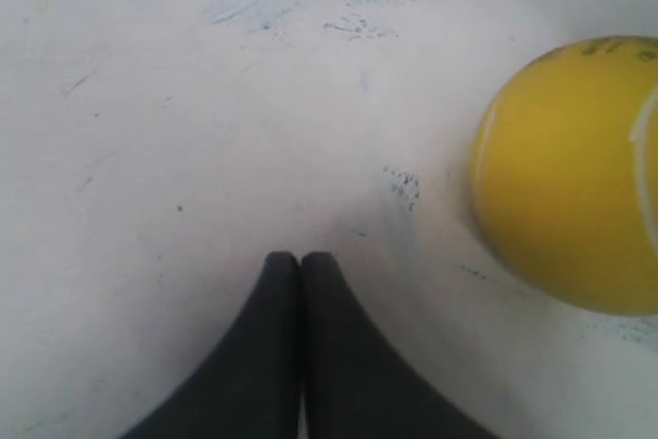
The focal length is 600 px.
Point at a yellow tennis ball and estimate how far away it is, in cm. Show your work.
Location: (578, 180)
Opposite edges: (578, 43), (578, 305)
Apparent span = 305 - 43 = 262 px
Physical span ≈ 5.0 cm
Depth = focal length × physical span / apparent span = 600 × 5.0 / 262 = 11.5 cm
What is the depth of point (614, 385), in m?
0.138
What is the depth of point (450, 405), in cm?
6.9
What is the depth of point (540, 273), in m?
0.116
